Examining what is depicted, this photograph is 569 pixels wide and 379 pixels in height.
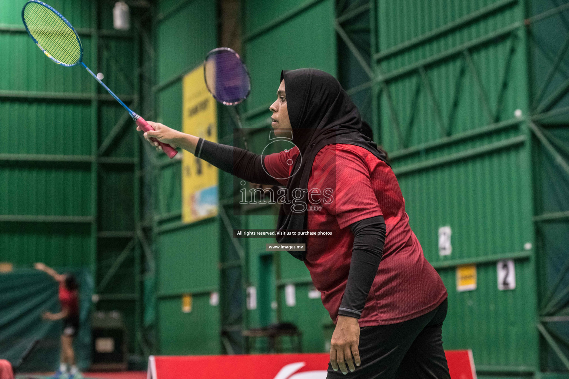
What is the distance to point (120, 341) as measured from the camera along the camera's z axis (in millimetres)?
16047

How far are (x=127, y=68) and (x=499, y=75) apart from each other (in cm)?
1349

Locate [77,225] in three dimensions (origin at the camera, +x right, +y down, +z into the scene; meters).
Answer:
(-5.88, 1.04, 18.98)

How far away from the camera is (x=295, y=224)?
2.53 meters

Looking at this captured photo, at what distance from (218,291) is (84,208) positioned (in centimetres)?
579

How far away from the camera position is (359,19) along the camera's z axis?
39.7 ft

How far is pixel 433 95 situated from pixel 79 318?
331 inches

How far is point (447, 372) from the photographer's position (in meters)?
2.58

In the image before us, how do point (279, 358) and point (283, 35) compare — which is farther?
point (283, 35)

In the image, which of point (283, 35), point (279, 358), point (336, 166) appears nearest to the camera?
point (336, 166)

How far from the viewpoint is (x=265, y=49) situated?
47.2 ft

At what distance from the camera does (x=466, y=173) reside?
965cm

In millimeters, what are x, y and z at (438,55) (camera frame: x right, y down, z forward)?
(2351, -2040, 10195)

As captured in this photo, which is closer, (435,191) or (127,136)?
(435,191)

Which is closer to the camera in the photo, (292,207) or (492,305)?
(292,207)

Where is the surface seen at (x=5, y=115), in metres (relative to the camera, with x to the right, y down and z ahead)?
(-7.68, -2.04, 18.44)

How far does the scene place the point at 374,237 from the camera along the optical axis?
2227 millimetres

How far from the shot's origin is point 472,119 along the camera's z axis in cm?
966

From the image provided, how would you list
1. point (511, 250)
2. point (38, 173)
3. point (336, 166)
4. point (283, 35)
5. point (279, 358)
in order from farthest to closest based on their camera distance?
point (38, 173), point (283, 35), point (511, 250), point (279, 358), point (336, 166)

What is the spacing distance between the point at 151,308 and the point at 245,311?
18.0 feet

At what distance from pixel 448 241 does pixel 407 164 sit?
1497 millimetres

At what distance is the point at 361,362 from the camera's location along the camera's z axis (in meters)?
2.29

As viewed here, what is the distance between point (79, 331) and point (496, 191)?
11.6 meters
